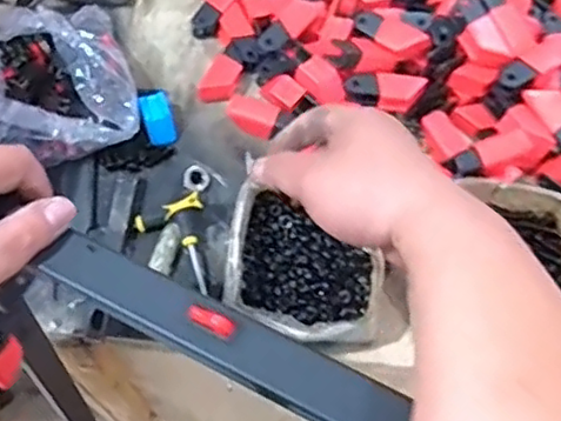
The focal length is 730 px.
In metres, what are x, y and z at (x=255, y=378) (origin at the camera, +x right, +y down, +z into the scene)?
(-0.013, 0.084, 0.373)

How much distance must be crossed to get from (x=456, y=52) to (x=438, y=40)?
25 mm

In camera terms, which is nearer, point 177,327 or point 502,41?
point 177,327

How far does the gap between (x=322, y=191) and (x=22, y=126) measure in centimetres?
45.0

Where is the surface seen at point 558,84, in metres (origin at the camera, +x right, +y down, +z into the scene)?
(0.297, -0.137, 0.809)

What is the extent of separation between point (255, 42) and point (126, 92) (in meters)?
0.161

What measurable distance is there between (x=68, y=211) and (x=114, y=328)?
325mm

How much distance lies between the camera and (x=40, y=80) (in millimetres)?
809

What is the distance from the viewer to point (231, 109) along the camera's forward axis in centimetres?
82.3

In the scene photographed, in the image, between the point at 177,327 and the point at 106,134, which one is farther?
the point at 106,134

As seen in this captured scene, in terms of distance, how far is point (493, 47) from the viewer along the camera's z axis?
79.5cm

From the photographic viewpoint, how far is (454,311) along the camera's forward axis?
13.67 inches

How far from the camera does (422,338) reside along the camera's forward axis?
357 mm

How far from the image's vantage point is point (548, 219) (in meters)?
0.734

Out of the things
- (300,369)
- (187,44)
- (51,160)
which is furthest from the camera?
(187,44)

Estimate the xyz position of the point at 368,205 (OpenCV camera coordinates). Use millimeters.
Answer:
(47, -3, 400)

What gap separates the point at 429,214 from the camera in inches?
14.76

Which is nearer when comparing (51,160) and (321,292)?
(321,292)

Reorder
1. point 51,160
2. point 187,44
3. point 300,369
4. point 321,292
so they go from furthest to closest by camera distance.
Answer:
point 187,44
point 51,160
point 321,292
point 300,369

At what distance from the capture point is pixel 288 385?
371mm

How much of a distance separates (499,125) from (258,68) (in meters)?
0.269

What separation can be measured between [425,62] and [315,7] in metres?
0.144

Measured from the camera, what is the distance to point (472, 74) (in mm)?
810
